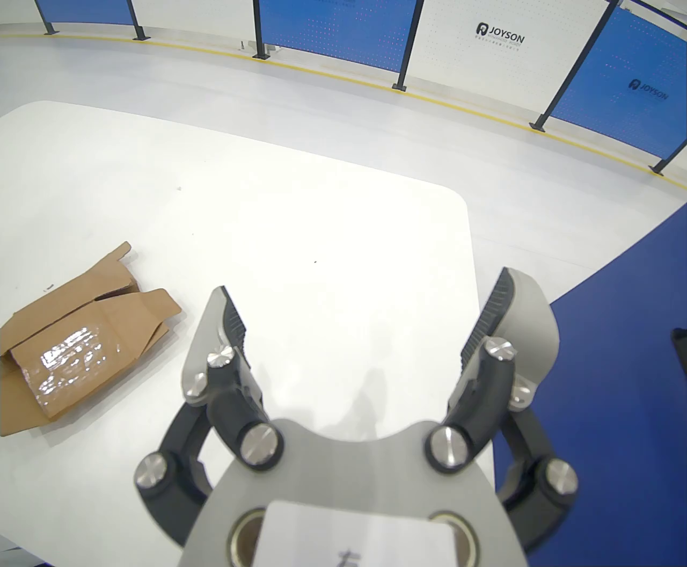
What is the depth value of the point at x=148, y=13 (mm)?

2466

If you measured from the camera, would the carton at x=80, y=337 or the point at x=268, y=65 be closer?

carton at x=80, y=337

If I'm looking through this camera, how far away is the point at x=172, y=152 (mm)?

443

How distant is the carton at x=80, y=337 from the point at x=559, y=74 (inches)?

128.5

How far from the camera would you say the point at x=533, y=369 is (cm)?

8.5

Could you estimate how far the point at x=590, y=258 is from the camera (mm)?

1542

